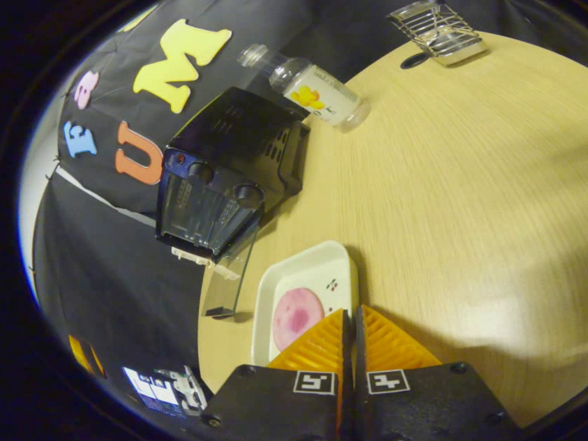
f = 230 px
Q1. The point at 162,167 is how far from the camera?
A1. It's roughly 26.8 cm from the lens.

Q2. The point at 268,316 is how far from the camera?
A2. It's roughly 23.4 cm from the lens.

Q3. The point at 277,269 is how far from the camera?
A3. It's roughly 24.2 cm from the lens.

Q4. The point at 473,148 is how far from the camera?
A4. It's roughly 11.1 cm from the lens.

Q5. The point at 197,125 is how far from the camera?
A5. It's roughly 27.2 cm from the lens.

Q6. The point at 197,266 is how far from the camera?
A6. It's roughly 111.4 cm from the lens.

Q7. what is distance between the point at 358,258 and the point at 162,167
A7. I'd say 28.4 cm.

Q8. I'd like the distance from the camera to the point at 358,258.
A8. Approximately 17.4 cm.

